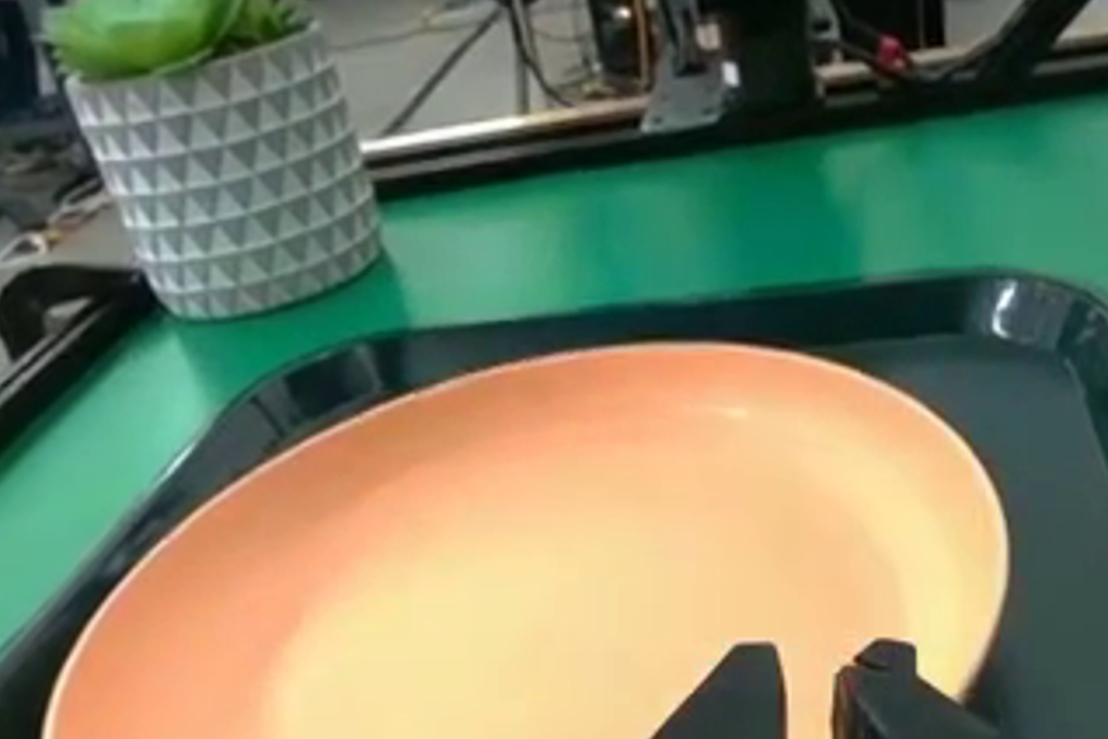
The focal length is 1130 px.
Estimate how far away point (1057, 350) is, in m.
0.472
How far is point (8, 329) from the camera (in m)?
0.711
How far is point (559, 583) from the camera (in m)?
0.379
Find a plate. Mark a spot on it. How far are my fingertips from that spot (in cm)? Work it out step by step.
Where the fingertips would meet: at (807, 691), depth ≈ 11.0 cm
Plate: at (520, 625), depth ≈ 36.6 cm
Ahead = object depth - fingertip depth = 36.6 - 11.0 = 25.6 cm
Right of the fingertips ≈ -6.9 cm
Down from the fingertips ≈ 2.4 cm
Straight-line distance = sqrt(ahead^2 + right^2 + down^2) = sqrt(25.6^2 + (-6.9)^2 + 2.4^2) = 26.6 cm
